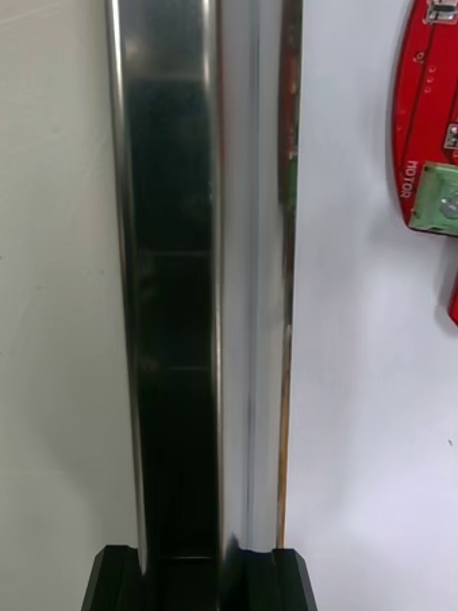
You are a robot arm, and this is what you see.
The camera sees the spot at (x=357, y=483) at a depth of 114 mm.
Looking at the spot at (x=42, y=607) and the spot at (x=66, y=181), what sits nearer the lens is the spot at (x=66, y=181).
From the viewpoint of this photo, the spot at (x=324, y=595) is 123 mm away.
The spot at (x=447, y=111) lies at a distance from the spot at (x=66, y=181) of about 67 mm.
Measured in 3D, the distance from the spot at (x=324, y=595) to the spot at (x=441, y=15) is 119 mm.
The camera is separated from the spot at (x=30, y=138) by 93 mm.
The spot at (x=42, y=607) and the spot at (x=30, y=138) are 110 mm apart.
